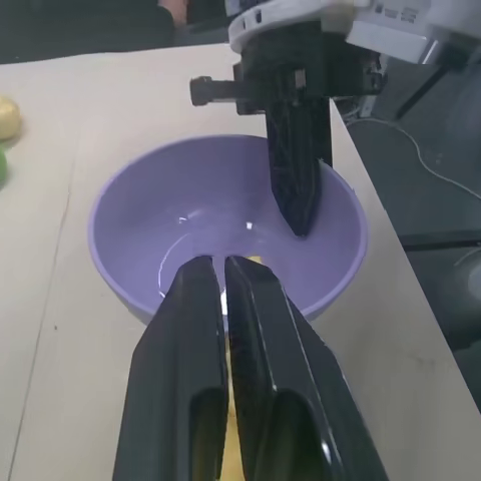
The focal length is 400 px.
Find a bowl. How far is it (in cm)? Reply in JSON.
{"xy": [195, 197], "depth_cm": 23.2}
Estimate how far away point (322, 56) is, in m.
0.171
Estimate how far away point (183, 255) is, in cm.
21.9
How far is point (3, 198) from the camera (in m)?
0.479
